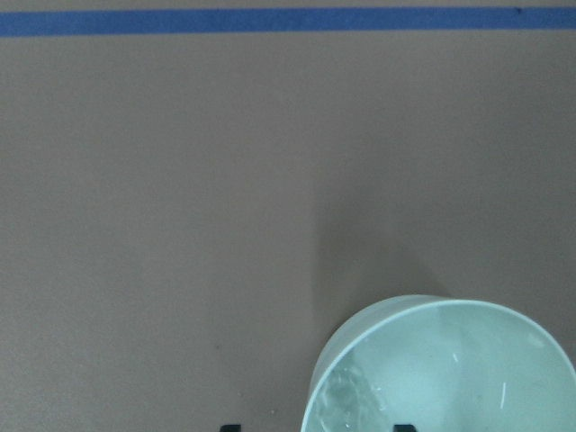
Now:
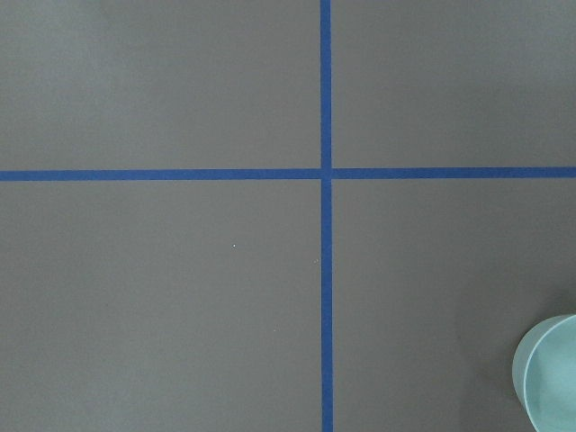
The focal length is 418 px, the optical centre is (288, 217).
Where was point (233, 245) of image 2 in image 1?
out of view
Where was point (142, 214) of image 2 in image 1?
out of view
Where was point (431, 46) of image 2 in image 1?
out of view
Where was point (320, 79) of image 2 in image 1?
out of view
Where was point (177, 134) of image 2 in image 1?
out of view
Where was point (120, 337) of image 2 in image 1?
out of view
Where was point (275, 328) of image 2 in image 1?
out of view
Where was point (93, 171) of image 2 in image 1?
out of view
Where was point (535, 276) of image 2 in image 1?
[343, 256]
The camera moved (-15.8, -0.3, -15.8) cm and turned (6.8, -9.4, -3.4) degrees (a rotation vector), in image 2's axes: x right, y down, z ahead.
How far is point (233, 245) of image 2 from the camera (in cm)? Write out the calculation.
In image 1: out of view, so can't triangulate
Estimated depth ≈ 39.5 cm
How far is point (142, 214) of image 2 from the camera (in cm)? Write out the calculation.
In image 1: out of view, so can't triangulate
Estimated depth ≈ 40.2 cm
